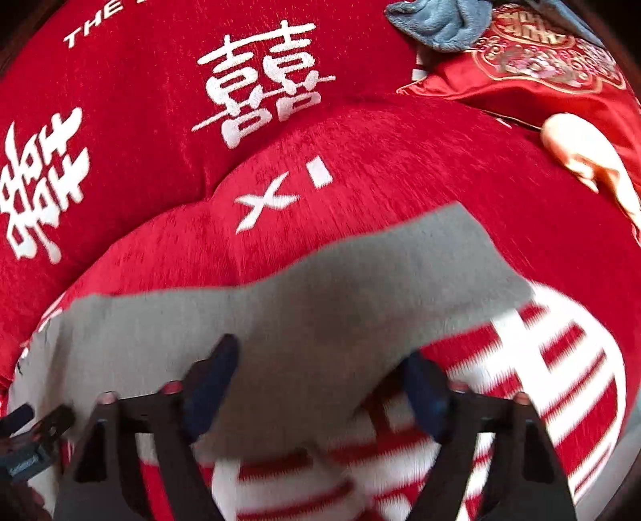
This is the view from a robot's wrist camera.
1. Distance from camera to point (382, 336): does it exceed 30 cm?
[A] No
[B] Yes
A
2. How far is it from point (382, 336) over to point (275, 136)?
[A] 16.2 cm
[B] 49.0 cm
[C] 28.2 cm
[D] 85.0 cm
C
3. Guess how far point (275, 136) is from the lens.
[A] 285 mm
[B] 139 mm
A
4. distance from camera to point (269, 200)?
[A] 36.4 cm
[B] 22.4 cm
B
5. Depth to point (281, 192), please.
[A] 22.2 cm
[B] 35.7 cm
A
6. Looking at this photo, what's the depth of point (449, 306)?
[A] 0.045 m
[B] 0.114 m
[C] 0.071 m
B
